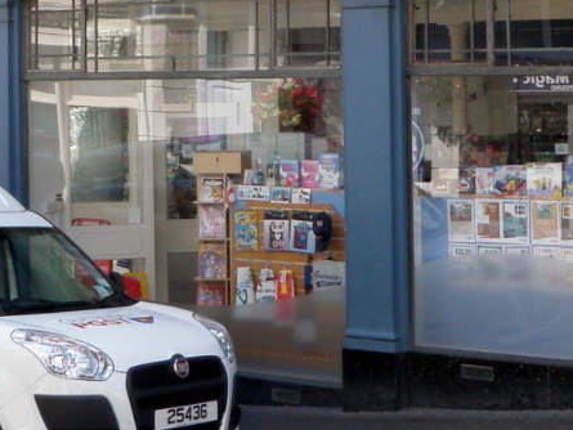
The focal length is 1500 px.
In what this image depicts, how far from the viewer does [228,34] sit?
43.1 ft

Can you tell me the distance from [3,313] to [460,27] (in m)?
4.56

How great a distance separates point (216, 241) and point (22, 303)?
4.08 metres

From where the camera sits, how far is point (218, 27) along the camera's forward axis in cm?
1318

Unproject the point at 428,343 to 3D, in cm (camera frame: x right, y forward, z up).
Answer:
(116, 1229, -105)

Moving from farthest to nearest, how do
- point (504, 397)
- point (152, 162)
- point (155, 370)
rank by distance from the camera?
point (152, 162)
point (504, 397)
point (155, 370)

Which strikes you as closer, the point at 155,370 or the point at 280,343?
the point at 155,370

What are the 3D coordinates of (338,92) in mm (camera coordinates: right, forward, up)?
(434, 12577, 1035)

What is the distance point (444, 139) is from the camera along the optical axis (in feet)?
39.6

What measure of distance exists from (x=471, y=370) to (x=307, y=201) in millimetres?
2148

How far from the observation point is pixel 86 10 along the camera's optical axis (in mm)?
13971

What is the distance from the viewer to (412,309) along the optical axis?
40.4ft

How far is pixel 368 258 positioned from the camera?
12.2 meters

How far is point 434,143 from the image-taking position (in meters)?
12.1

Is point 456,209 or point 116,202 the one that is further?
point 116,202

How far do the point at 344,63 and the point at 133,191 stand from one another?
2.90 meters

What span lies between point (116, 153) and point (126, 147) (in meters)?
0.16

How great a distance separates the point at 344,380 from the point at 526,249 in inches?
73.1

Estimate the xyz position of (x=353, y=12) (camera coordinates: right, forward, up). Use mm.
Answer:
(548, 12194, 1658)

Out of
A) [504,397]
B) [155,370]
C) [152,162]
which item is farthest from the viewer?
[152,162]

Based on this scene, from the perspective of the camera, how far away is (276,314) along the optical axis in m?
13.2

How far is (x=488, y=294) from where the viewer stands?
12036 millimetres

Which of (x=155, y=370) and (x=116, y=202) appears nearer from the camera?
(x=155, y=370)
